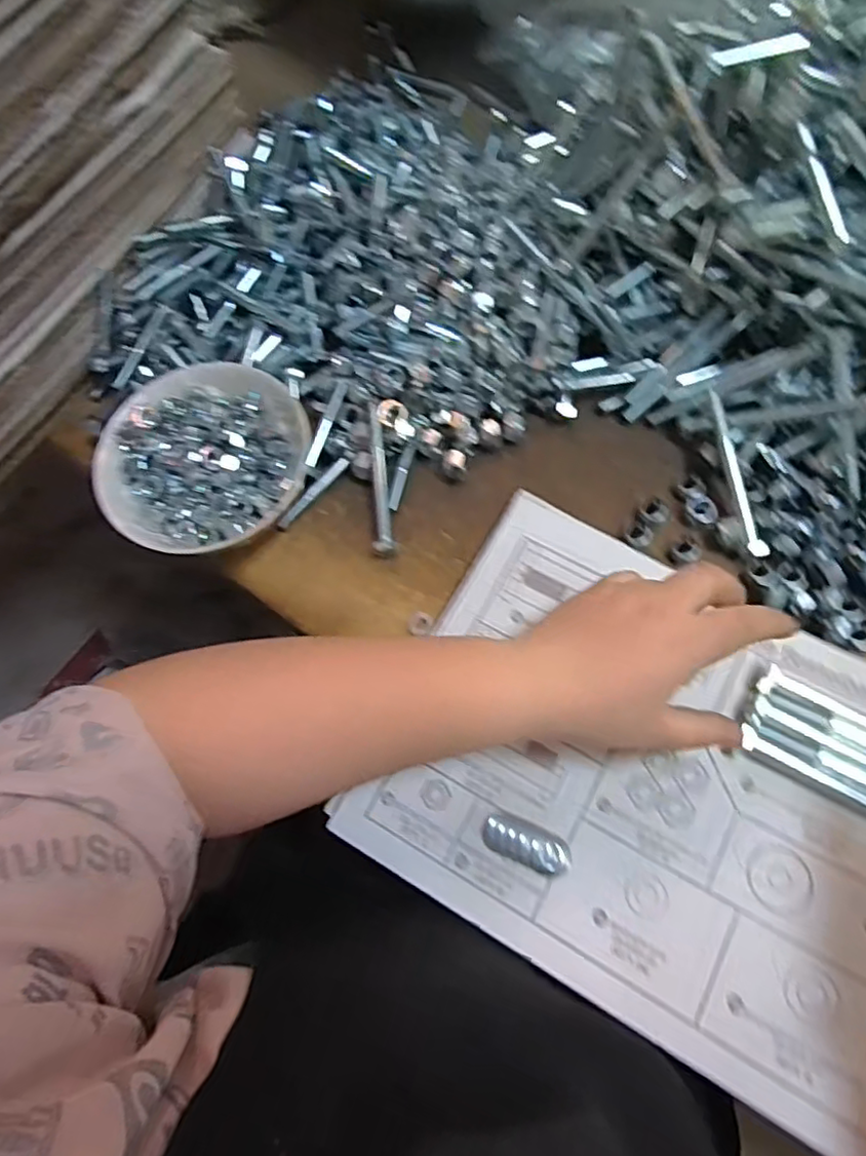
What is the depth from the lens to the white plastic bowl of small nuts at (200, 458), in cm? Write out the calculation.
Opposite edges: (91, 460), (307, 460)
Physical span parallel to the image plane ≈ 14.2 cm
Span in pixels = 307 − 91 = 216 px
Focal length ≈ 650 px
Distance from the camera = focal length × physical span ÷ span in pixels = 650 × 14.2 ÷ 216 = 42.7 cm
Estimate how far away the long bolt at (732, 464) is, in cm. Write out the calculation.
Opposite edges: (709, 390), (763, 558)
Physical span parallel to the image plane ≈ 10.9 cm
Span in pixels = √((763 − 709)² + (558 − 390)²) = 176 px
Distance from the camera = focal length × physical span ÷ span in pixels = 650 × 10.9 ÷ 176 = 40.3 cm
